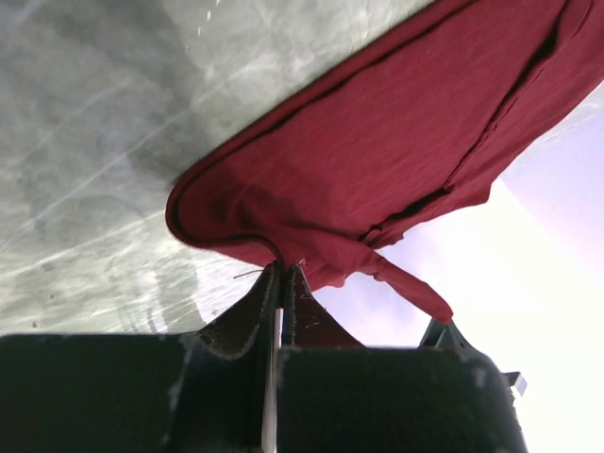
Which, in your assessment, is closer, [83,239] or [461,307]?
[83,239]

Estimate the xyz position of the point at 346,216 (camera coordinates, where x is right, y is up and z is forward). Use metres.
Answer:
(0.041, 0.011, 0.327)

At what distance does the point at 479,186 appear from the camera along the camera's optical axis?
54.4cm

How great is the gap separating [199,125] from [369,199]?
21.7cm

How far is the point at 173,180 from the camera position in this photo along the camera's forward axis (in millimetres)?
141

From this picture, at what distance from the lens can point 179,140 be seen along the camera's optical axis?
0.395 feet

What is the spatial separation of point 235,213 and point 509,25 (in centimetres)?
14.6

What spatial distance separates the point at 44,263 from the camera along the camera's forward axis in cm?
15.2

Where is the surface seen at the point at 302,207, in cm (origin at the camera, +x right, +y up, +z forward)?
(0.1, 1.4, 23.6)

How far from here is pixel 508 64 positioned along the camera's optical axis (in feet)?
0.628

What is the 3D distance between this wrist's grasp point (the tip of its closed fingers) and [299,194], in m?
0.076

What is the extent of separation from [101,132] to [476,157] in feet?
1.169

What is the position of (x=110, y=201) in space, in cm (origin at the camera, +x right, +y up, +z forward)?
(-6.9, 1.0, 13.3)

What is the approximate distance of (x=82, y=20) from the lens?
0.233ft

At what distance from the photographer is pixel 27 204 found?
0.113m

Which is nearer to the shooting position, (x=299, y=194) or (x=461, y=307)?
(x=299, y=194)

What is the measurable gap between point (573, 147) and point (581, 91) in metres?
0.420

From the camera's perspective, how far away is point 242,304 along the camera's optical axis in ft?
0.327

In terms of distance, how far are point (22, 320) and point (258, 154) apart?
16.1cm

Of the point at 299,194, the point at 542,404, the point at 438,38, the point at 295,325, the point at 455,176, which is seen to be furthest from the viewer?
the point at 542,404

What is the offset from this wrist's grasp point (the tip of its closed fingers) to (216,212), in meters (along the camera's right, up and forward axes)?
(-0.034, 0.025, 0.028)

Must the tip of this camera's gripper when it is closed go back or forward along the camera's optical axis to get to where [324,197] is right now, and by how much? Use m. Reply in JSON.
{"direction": "forward", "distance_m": 0.095}

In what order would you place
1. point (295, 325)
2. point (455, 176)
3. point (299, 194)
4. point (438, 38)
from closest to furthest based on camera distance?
point (295, 325) → point (438, 38) → point (299, 194) → point (455, 176)

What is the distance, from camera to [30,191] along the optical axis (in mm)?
108

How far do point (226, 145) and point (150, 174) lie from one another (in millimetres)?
29

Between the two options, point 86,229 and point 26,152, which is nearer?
point 26,152

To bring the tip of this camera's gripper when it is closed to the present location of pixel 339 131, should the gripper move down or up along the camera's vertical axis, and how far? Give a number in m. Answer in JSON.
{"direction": "up", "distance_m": 0.062}
